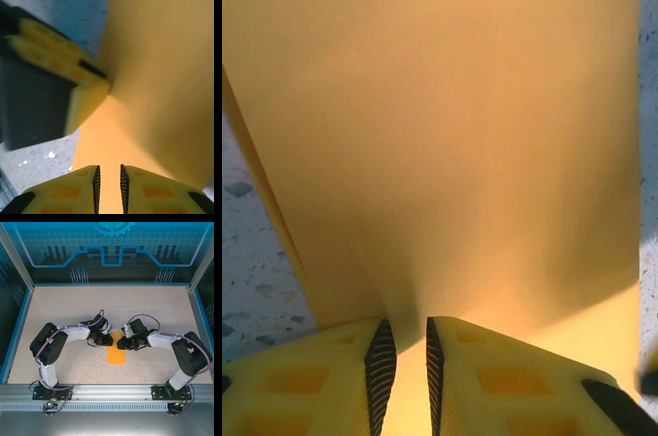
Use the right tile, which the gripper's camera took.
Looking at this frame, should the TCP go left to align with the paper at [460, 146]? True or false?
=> False.
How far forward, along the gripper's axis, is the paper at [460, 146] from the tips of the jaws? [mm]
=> I'd say 18 mm.
